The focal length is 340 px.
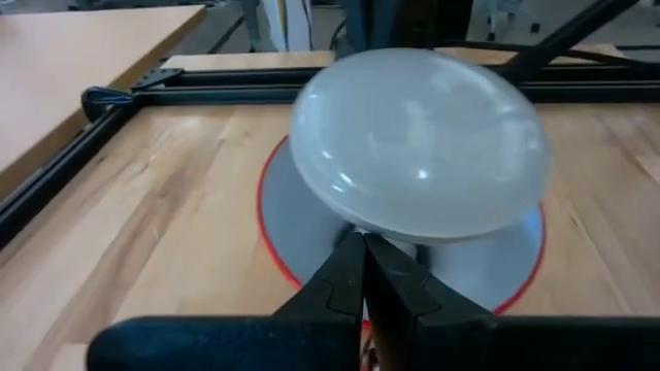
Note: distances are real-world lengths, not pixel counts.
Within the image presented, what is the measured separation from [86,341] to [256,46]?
2.540 metres

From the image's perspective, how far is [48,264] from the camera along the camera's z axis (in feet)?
0.972

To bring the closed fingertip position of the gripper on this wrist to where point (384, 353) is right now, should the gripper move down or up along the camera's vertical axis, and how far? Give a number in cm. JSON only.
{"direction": "down", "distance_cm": 2.1}

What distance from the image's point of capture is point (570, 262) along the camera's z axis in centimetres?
26.2

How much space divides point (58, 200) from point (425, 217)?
0.414 metres

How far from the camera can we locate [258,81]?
50.4 centimetres

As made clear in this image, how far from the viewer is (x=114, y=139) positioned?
437 millimetres

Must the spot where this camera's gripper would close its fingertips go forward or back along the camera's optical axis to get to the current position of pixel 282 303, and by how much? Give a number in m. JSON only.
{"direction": "forward", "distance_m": 0.145}

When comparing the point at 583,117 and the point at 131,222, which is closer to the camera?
the point at 131,222

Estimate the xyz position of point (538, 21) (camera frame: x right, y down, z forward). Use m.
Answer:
(1.652, -1.345, 2.649)

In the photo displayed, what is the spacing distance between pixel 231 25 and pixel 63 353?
3.149 metres

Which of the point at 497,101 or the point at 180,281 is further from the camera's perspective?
the point at 180,281

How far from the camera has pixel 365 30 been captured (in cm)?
15.8

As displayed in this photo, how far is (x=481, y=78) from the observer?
0.438 ft

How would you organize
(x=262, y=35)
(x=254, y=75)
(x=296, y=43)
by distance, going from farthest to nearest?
(x=262, y=35) → (x=296, y=43) → (x=254, y=75)

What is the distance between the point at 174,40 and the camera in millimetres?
722

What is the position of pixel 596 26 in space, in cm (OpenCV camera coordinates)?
(28.4, -17.5, 35.5)

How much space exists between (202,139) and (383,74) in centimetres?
34.6

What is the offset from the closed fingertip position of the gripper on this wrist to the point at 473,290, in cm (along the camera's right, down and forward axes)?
(4.3, 1.9, 1.6)

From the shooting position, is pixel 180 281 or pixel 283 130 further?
pixel 283 130

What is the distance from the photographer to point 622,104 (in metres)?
0.416

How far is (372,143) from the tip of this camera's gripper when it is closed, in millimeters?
34

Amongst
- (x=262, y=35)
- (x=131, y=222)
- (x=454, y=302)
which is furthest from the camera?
(x=262, y=35)

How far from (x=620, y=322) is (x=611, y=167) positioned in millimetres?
395

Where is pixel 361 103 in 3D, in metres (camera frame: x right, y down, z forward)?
(0.010, -0.031, 0.121)

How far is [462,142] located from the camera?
4.52 inches

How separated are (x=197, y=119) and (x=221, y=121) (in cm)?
3.7
